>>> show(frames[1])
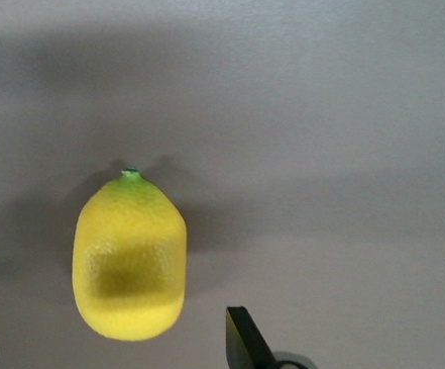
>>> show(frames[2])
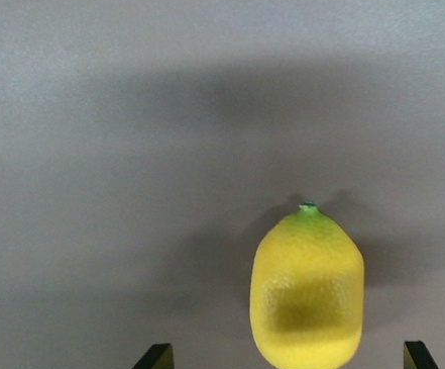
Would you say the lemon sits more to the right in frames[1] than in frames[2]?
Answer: no
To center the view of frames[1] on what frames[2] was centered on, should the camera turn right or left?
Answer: left
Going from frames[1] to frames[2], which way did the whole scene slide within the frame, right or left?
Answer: right
